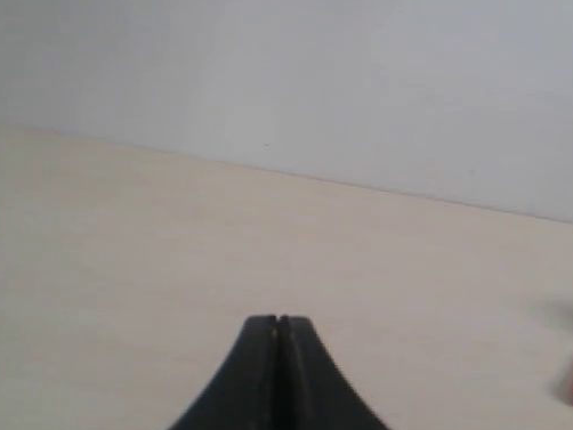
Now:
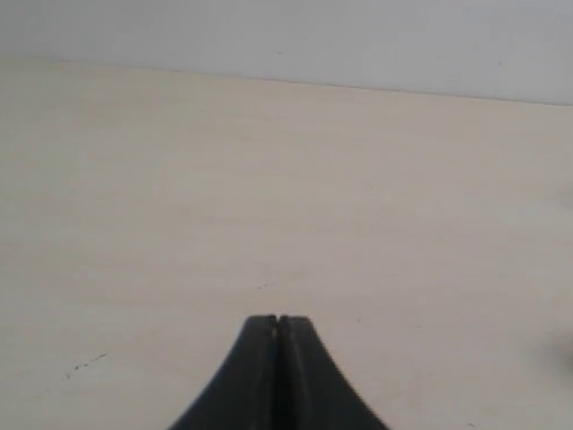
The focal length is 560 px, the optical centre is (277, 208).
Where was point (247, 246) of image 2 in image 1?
[223, 335]
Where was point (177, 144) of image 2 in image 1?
[162, 225]
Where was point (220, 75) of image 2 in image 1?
[210, 160]
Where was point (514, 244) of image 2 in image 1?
[482, 352]
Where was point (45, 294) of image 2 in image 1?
[16, 371]
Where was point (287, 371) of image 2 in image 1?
on the gripper
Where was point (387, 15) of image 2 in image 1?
[371, 120]
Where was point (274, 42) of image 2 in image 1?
[264, 135]
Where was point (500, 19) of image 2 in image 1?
[474, 134]
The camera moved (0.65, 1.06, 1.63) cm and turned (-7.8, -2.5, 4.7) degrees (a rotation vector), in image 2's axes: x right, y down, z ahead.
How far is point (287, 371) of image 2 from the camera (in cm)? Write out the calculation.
In image 1: it moves with the camera, so can't triangulate
Depth by eye ≈ 9.3 cm
